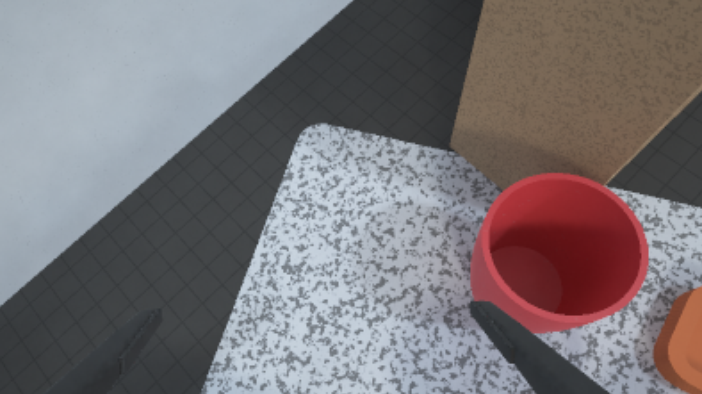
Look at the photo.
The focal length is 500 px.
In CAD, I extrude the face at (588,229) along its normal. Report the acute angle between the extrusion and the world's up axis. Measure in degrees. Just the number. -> 86
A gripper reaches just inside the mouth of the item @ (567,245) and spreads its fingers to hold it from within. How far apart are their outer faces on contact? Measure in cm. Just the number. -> 6.2
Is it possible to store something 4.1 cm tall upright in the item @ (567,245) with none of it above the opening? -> Yes.
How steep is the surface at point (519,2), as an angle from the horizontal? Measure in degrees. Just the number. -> 90
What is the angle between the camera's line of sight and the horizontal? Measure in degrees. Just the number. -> 67
